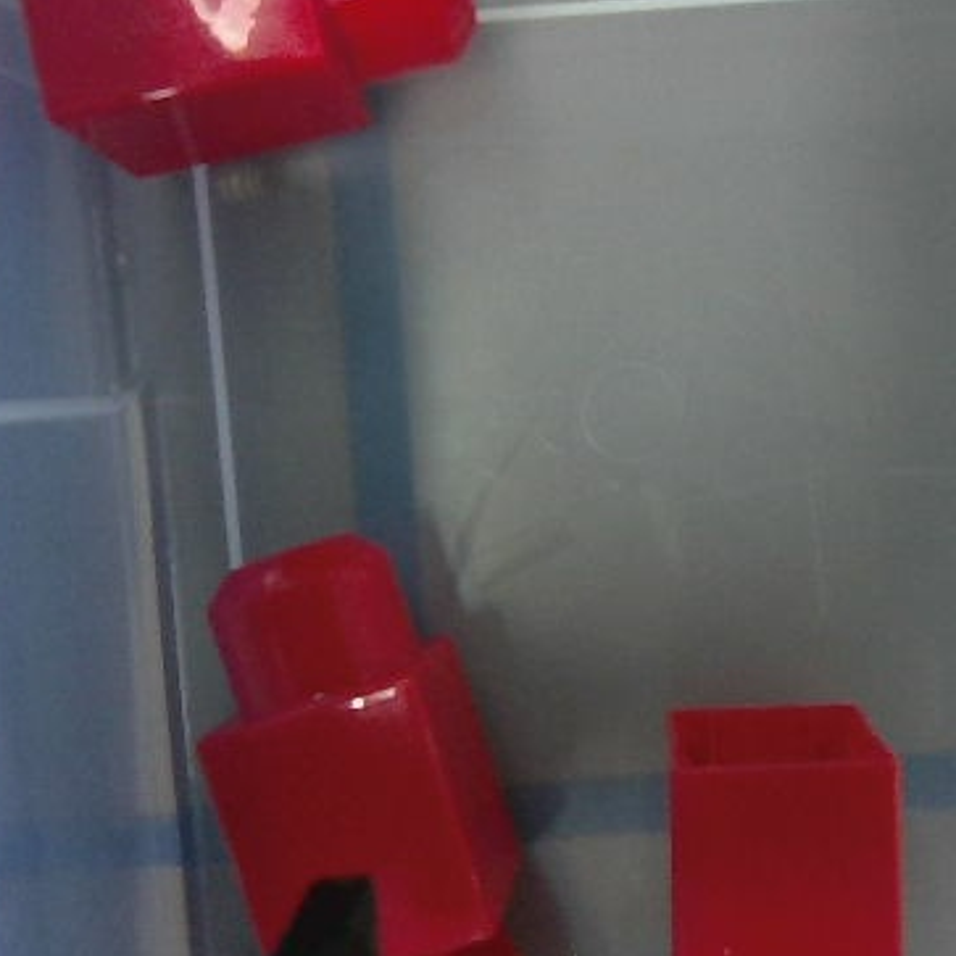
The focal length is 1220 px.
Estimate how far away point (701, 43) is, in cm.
19.9
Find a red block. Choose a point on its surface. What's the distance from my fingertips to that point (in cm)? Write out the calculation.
Where the fingertips would meet: pixel (741, 901), depth ≈ 16.0 cm
Red block: pixel (783, 794), depth ≈ 16.5 cm
Ahead = object depth - fingertip depth = 16.5 - 16.0 = 0.5 cm
Right of the fingertips ≈ 0.6 cm
Down from the fingertips ≈ -1.3 cm
Distance = √(ahead² + right² + down²) = √(0.5² + 0.6² + (-1.3)²) = 1.5 cm
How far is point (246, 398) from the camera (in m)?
0.199
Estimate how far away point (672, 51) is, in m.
0.199
